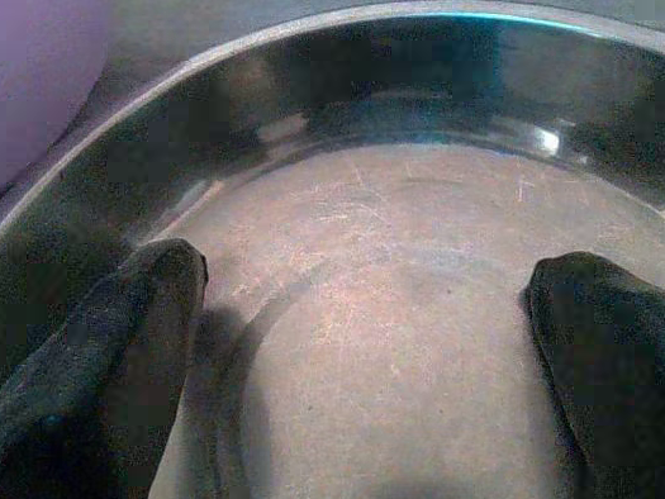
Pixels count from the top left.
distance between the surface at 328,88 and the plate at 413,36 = 0.02 m
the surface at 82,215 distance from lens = 0.11 m
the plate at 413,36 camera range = 0.11 m
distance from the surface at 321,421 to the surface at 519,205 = 0.06 m
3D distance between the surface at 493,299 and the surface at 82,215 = 0.09 m
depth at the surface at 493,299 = 0.10 m
